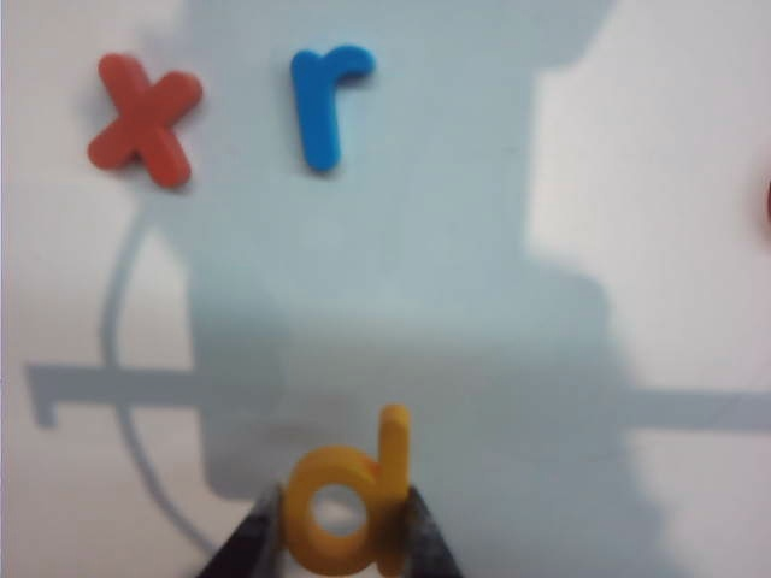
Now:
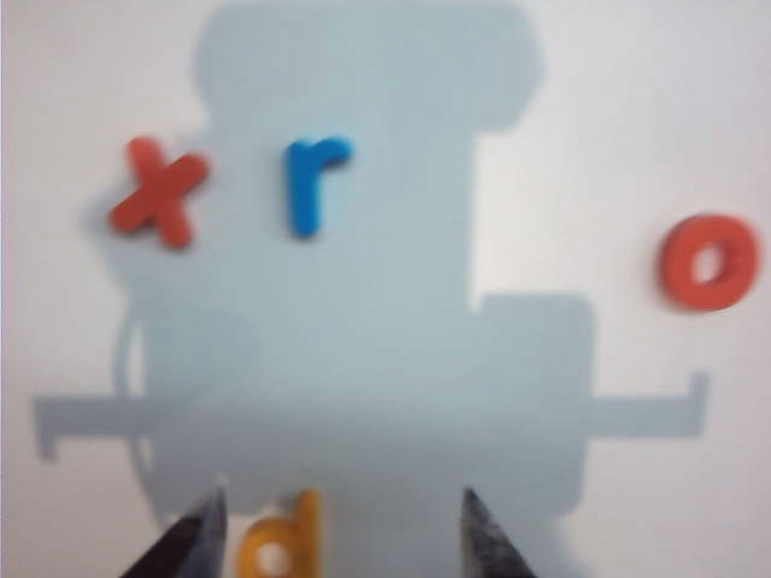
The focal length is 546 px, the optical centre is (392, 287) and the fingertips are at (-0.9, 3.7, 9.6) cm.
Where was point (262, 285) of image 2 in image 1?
[273, 231]
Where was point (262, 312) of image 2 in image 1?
[275, 262]
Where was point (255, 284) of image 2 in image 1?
[265, 230]
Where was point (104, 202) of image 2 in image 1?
[81, 134]
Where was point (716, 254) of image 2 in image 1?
out of view
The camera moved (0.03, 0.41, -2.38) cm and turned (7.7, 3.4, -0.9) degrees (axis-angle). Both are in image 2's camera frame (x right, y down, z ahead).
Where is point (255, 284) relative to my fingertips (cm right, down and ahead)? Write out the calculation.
Same point in image 1: (265, 230)
Lens distortion: small
With the camera's turn undone = (265, 230) rotated by (-7.7, -3.4, 0.9) degrees = (231, 301)
Parallax in x = 231 - 255 = -24 px
Pixels from centre = 231 - 392 = -161 px
Depth = (focal length * move right - pixels from centre * move ahead) / parallax = (546 * 0.03 - (-161) * (-2.38)) / (-24) = (16.38 - 383.18) / (-24) = -366.8 / (-24) = 15.3 cm
Right of the camera = (x - centre x) * depth / focal length = (255 - 392) * 15.3 / 546 = -3.8 cm
Down from the camera = (y - centre y) * depth / focal length = (284 - 287) * 15.3 / 546 = -0.1 cm
From the fingertips = (right, down, depth) - fingertips = (-3.8, -0.1, 15.3) - (-0.9, 3.7, 9.6) = (-2.9, -3.8, 5.7) cm
Between the fingers? no
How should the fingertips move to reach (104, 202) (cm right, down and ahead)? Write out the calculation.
Same point in image 1: (81, 134)
Lens distortion: small
With the camera's turn undone = (81, 134) rotated by (-7.7, -3.4, 0.9) degrees = (48, 202)
Parallax in x = 48 - 104 = -56 px
Pixels from centre = 48 - 392 = -344 px
Depth = (focal length * move right - pixels from centre * move ahead) / parallax = (546 * 0.03 - (-344) * (-2.38)) / (-56) = (16.38 - 818.72) / (-56) = -802.34 / (-56) = 14.3 cm
Right of the camera = (x - centre x) * depth / focal length = (104 - 392) * 14.3 / 546 = -7.5 cm
Down from the camera = (y - centre y) * depth / focal length = (202 - 287) * 14.3 / 546 = -2.2 cm
From the fingertips = (right, down, depth) - fingertips = (-7.5, -2.2, 14.3) - (-0.9, 3.7, 9.6) = (-6.6, -5.9, 4.7) cm
Between the fingers? no
